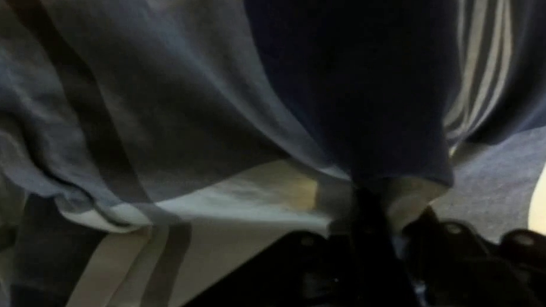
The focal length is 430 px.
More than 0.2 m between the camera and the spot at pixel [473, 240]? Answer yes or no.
no
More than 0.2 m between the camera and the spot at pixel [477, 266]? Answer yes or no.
no
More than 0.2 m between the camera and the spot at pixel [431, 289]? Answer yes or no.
no
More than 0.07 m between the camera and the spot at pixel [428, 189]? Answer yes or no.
yes
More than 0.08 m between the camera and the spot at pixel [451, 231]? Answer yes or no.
yes
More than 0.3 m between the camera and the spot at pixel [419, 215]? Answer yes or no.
no
